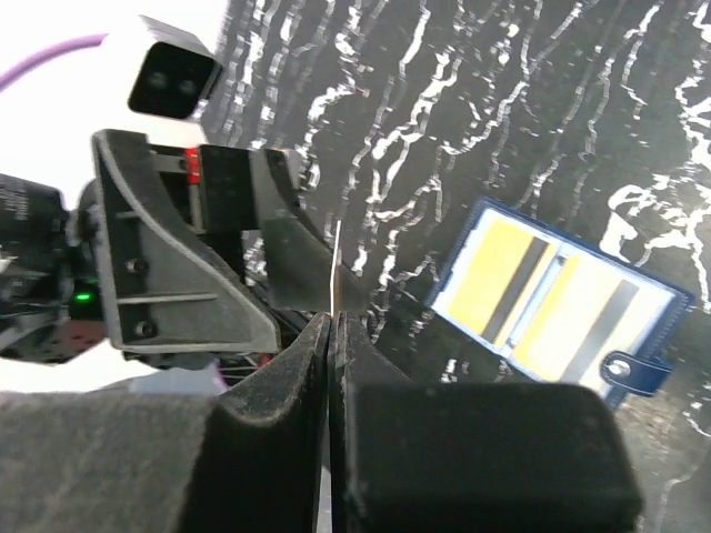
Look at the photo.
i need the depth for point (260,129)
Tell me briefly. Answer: The picture puts point (260,129) at a depth of 53.9 cm.
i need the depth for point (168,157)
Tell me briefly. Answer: The picture puts point (168,157) at a depth of 22.7 cm.
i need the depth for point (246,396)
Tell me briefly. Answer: The picture puts point (246,396) at a depth of 7.5 cm.
